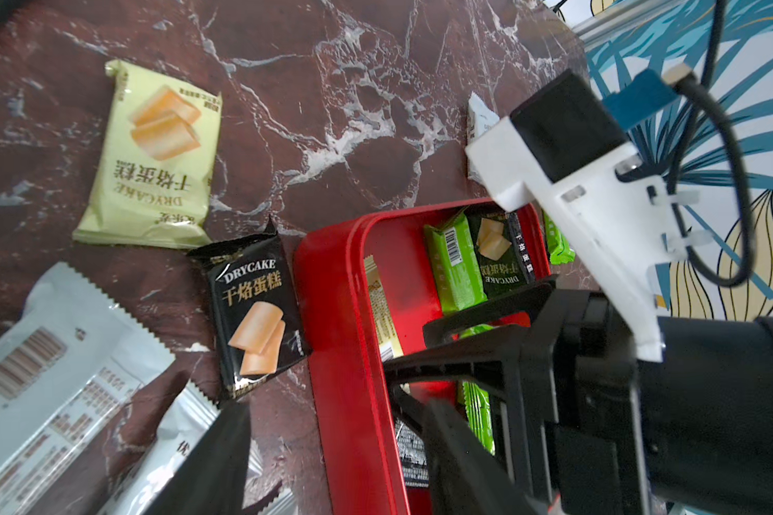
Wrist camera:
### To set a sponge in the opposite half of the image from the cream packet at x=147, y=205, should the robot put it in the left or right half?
right

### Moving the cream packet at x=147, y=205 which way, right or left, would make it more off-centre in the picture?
left

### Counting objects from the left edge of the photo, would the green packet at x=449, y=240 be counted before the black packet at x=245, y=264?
no

